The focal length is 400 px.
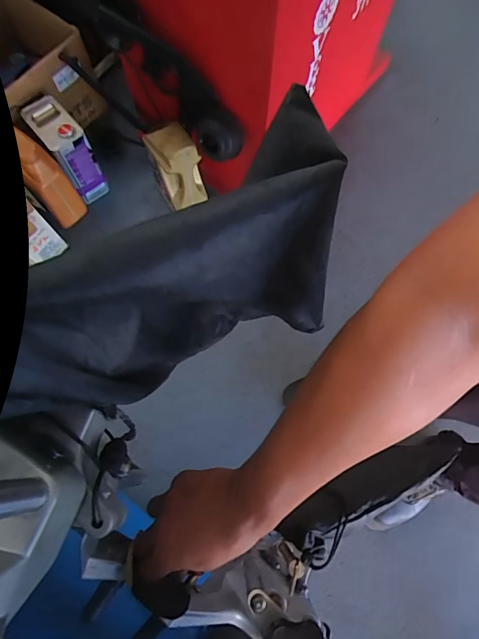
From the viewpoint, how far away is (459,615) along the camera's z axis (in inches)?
37.44

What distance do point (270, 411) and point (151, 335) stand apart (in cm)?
81.6

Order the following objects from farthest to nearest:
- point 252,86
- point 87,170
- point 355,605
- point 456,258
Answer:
point 87,170, point 252,86, point 355,605, point 456,258

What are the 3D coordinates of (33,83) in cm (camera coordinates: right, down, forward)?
(-58.6, -67.1, 113.1)

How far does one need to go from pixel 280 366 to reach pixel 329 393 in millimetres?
833

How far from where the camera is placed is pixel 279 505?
1.090ft

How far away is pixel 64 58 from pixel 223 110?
50.6 cm

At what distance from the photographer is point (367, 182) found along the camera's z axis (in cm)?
133.0

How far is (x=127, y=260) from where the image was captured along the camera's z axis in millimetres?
226

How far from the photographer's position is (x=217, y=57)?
97.5 cm

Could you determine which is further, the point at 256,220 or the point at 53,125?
the point at 53,125

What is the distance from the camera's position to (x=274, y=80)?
41.07 inches

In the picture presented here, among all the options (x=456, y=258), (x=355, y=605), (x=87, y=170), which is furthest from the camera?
(x=87, y=170)

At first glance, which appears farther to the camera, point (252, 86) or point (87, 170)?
point (87, 170)

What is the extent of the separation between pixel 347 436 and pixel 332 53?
1.080 metres

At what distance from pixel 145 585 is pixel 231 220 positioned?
0.354 metres

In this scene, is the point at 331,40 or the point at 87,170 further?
the point at 87,170

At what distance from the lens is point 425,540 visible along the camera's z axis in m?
0.979

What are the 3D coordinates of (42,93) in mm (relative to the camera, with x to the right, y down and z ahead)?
(-571, -658, 1156)

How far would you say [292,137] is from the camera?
10.79 inches

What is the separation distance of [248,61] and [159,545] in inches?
40.85

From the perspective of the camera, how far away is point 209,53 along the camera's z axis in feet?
3.190

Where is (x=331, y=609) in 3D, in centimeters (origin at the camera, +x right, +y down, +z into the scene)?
(21.3, 67.2, 92.2)
